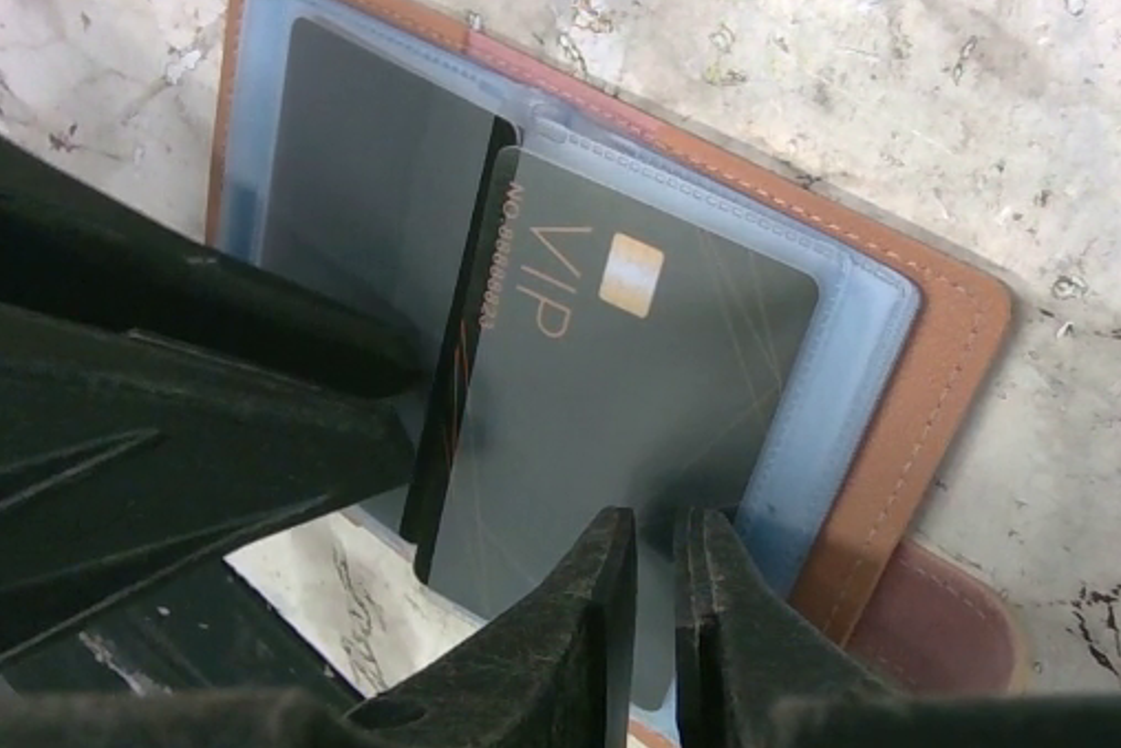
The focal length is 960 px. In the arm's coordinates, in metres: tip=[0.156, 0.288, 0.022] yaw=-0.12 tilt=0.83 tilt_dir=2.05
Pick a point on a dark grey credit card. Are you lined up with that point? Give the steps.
Dark grey credit card: at (647, 321)
Spot straight below the gripper: (704, 504)
Error right in the picture ≈ -0.004 m
Error up in the picture ≈ 0.031 m
Picture right, in the arm's axes = (cos(yaw), sin(yaw)) = (cos(-0.12), sin(-0.12)) = (0.993, -0.120)
Picture up, in the arm's axes = (-sin(yaw), cos(yaw)) = (0.120, 0.993)
Move = error right × picture right + error up × picture up = -0.004 × (0.993, -0.120) + 0.031 × (0.120, 0.993) = (0.000, 0.031) m
Goal = tip + move = (0.156, 0.288) + (0.000, 0.031) = (0.156, 0.319) m
Length of the move = √(0.000² + 0.031²) = 0.031 m
Lined up (within 0.02 m)? 0.031 ≥ 0.02, so no
